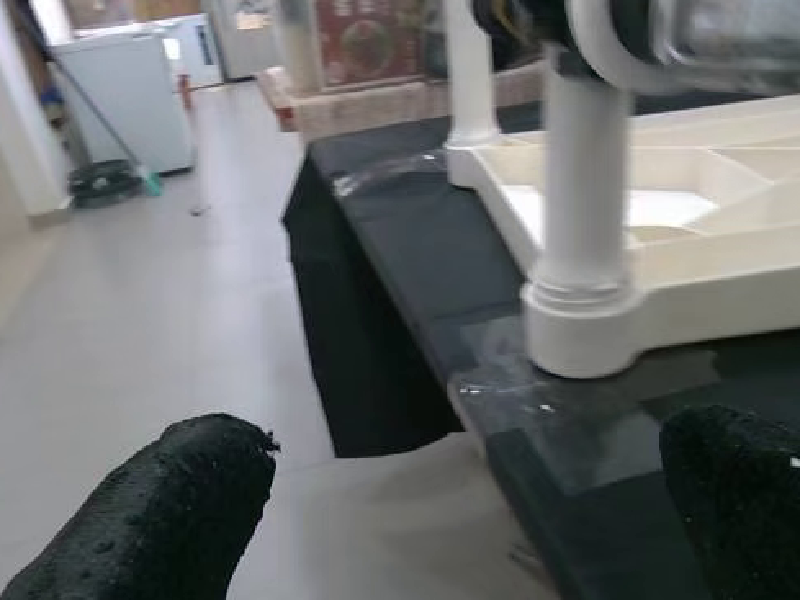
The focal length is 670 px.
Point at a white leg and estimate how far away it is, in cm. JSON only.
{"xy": [475, 125], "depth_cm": 56.1}
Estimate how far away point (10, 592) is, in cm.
6.2
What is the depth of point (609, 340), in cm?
29.3
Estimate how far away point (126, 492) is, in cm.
7.4
